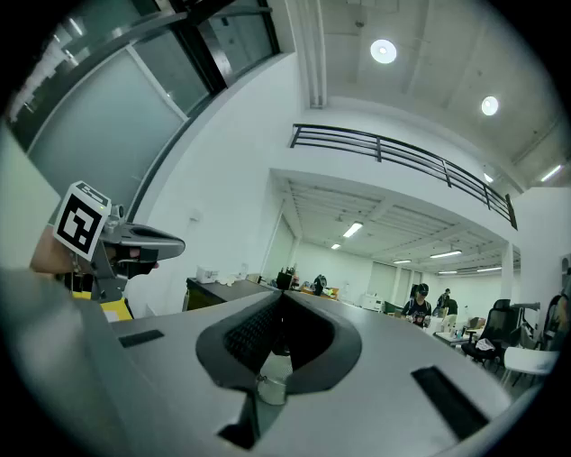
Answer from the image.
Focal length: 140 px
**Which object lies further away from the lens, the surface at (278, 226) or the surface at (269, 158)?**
That would be the surface at (278, 226).

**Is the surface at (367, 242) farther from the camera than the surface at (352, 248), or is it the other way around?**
Looks like the surface at (352, 248).

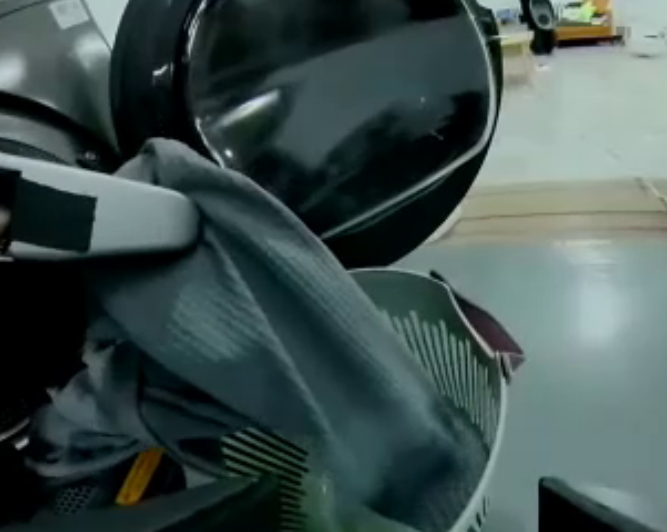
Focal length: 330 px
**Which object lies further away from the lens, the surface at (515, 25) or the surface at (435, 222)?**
That would be the surface at (515, 25).

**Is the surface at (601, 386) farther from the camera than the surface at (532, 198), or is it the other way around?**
Looks like the surface at (532, 198).

